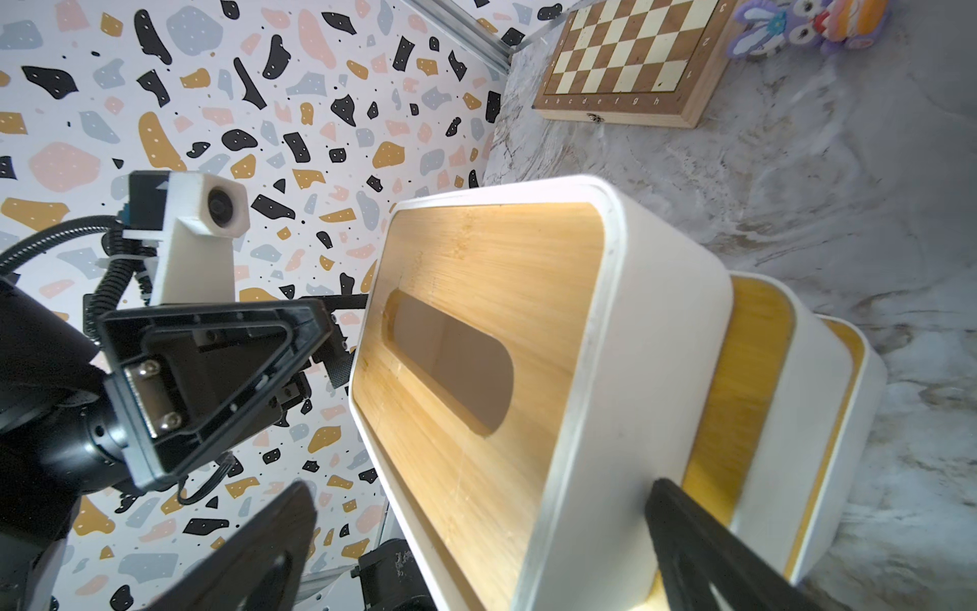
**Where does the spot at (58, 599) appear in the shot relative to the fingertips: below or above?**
The spot at (58, 599) appears below the fingertips in the shot.

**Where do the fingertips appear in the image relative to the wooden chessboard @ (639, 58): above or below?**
The fingertips appear below the wooden chessboard @ (639, 58) in the image.

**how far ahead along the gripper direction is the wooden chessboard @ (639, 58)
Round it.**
36 cm along the approach axis.

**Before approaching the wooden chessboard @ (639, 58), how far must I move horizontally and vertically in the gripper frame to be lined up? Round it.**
Move 16 cm right and 14 cm up.

